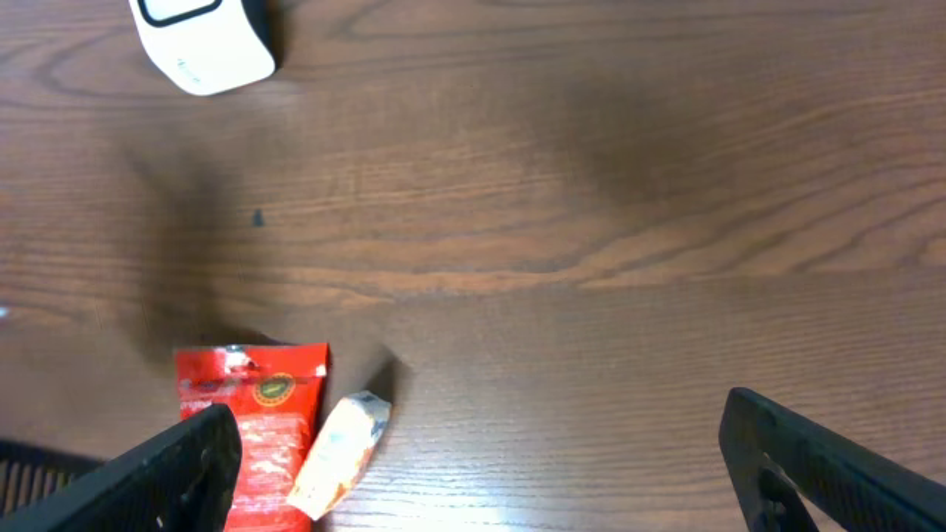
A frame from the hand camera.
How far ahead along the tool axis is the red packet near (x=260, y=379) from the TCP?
21.0 centimeters

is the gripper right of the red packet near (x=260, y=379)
yes

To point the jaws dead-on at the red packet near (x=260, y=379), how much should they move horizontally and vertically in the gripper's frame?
15.3 centimeters left and 15.0 centimeters down

